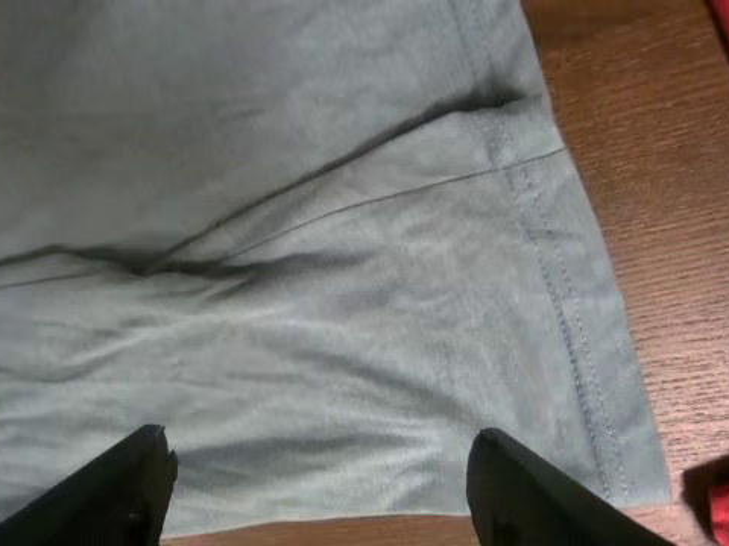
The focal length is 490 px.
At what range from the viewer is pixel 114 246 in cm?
19.5

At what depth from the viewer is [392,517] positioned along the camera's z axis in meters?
0.21

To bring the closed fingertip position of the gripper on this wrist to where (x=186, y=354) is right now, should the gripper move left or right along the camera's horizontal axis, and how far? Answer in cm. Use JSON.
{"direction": "left", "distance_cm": 6.6}

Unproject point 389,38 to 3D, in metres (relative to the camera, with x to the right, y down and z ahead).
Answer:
(0.008, -0.082, 0.173)

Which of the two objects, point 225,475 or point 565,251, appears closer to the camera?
point 565,251

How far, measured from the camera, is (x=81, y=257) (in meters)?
0.20

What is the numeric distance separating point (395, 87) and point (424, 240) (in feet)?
0.18

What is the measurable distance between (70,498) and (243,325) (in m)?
0.14

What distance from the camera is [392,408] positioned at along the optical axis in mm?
198

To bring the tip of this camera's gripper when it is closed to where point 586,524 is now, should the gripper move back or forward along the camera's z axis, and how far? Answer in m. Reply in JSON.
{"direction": "back", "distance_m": 0.033}

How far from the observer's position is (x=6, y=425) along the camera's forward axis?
0.707ft

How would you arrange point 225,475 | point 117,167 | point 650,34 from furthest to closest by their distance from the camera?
point 225,475 → point 117,167 → point 650,34

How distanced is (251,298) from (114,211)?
0.219ft

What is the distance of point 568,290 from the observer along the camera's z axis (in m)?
0.18

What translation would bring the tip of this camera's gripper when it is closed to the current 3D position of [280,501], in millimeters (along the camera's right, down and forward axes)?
(-28, 64, 115)

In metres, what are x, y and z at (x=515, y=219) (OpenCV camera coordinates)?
(0.053, -0.019, 0.181)

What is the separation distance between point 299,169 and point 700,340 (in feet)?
0.51

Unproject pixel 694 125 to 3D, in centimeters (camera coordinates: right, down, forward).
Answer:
(10.9, -4.9, 17.2)

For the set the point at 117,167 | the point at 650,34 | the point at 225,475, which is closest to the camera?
the point at 650,34

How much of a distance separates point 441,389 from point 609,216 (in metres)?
0.09

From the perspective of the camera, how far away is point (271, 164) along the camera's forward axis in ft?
0.61

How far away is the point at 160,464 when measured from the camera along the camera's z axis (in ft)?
0.29

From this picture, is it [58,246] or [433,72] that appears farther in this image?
[58,246]

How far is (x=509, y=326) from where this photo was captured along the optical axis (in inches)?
7.39

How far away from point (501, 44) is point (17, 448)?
26.8 centimetres

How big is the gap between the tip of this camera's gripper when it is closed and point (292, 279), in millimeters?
104
